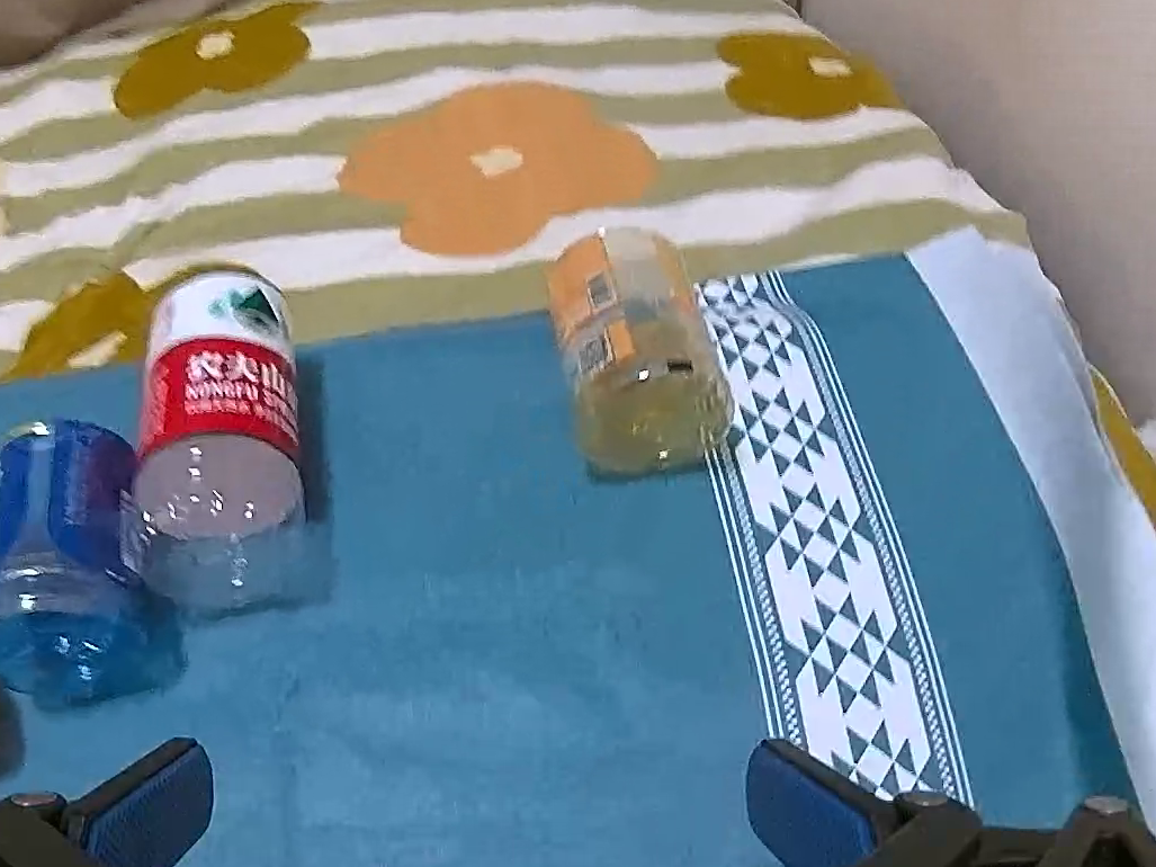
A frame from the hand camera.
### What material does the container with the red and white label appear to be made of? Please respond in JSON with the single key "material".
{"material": "clear plastic"}

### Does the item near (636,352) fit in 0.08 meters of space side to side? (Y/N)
Y

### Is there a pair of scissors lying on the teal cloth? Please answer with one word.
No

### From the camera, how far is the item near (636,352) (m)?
Roughly 0.28 meters

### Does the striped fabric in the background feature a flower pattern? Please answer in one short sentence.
Yes, the striped fabric features large flowers.

